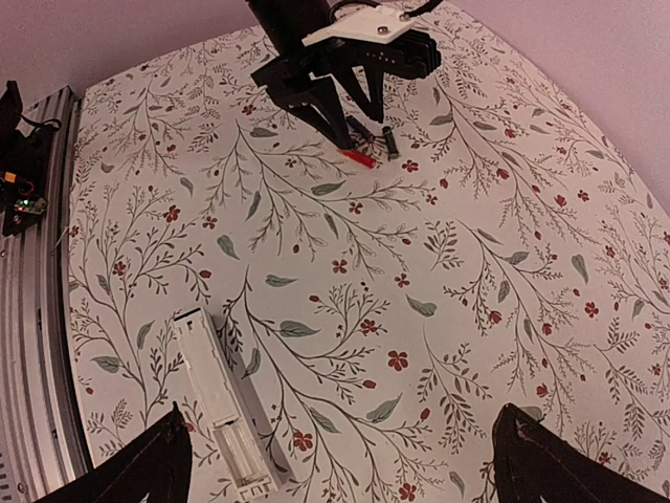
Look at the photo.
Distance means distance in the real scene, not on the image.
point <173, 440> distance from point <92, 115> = 53 cm
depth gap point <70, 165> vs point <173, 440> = 30 cm
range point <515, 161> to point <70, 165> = 57 cm
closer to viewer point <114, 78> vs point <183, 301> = point <183, 301>
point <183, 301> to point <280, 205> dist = 13 cm
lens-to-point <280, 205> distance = 34 cm
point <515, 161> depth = 37 cm
